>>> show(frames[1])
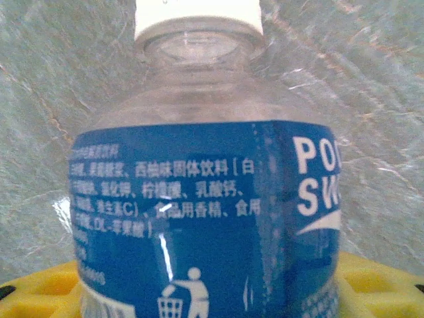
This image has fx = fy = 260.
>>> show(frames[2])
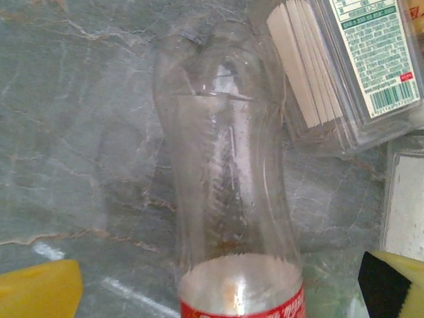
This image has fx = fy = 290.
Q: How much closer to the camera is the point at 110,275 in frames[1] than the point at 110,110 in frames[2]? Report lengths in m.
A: 0.111 meters.
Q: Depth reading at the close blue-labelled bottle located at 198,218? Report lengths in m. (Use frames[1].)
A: ~0.049 meters.
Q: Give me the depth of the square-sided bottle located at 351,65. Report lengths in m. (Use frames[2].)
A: ~0.121 meters.
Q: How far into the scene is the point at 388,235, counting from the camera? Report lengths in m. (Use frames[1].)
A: ~0.113 meters.
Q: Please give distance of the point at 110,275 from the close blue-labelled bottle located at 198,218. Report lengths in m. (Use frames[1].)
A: ~0.022 meters.
